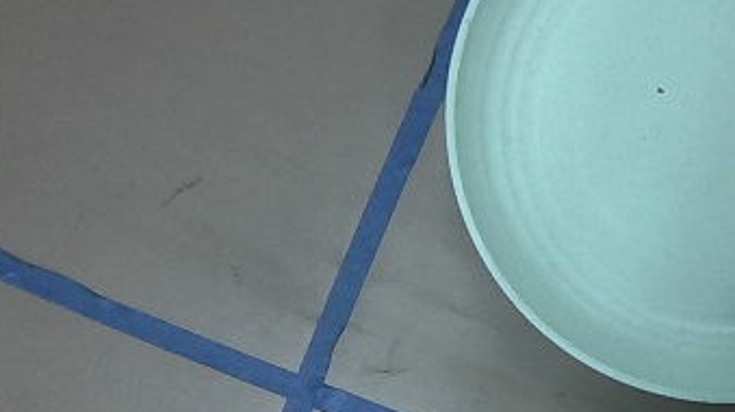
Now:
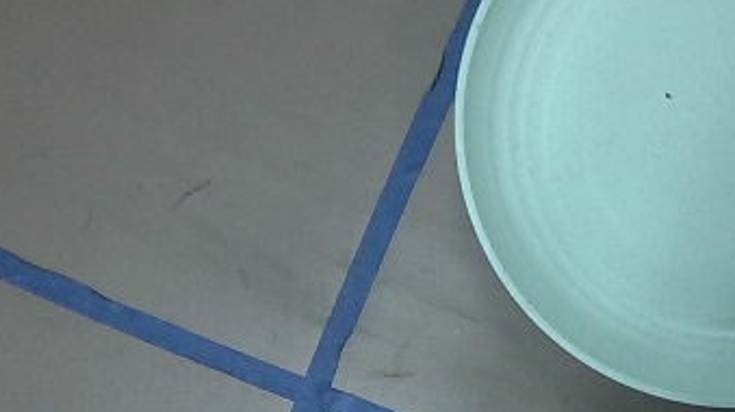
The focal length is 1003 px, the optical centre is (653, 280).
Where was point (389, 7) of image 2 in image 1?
[380, 3]
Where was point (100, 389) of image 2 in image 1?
[93, 386]
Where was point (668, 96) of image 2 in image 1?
[661, 91]
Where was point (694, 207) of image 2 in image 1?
[687, 202]
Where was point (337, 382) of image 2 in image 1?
[329, 379]
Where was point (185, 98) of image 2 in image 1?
[177, 95]
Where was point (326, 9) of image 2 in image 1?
[317, 5]
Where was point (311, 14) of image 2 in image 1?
[302, 10]
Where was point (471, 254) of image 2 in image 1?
[464, 250]
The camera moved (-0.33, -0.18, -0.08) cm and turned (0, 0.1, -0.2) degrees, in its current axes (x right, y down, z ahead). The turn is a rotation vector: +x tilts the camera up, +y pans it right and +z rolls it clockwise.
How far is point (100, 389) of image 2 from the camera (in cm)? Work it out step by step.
Same point in image 1: (93, 386)
Lens distortion: small
Without the rotation = (93, 386) rotated by (0, -0.1, 0.2) degrees = (90, 384)
Parallax in x = 90 − 100 = -10 px
Pixels from centre = 90 − 653 = -563 px
Depth = (focal length × move right − pixels from centre × move ahead) ÷ parallax = (1003 × (-0.33) − (-563) × (-0.08)) ÷ (-10) = (-330.99 − 45.04) ÷ (-10) = -376.03 ÷ (-10) = 37.6 cm
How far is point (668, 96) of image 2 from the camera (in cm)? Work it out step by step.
Same point in image 1: (661, 91)
Lens distortion: small
Without the rotation = (661, 91) rotated by (0, -0.1, 0.2) degrees = (660, 91)
Parallax in x = 660 − 668 = -8 px, too small to triangulate
Estimated depth ≈ 37.2 cm
